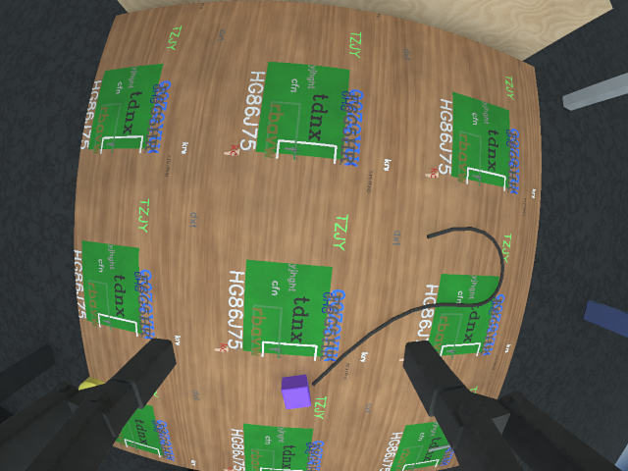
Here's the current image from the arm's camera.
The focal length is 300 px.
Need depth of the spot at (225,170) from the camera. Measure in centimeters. 37.5 cm
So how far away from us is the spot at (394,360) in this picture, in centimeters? 41.4 cm
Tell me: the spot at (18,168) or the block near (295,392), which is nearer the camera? the block near (295,392)
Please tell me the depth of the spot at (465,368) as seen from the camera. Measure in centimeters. 42.5 cm
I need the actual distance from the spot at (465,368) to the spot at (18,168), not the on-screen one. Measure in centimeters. 195.1 cm
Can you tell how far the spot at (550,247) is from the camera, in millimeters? 1147 mm
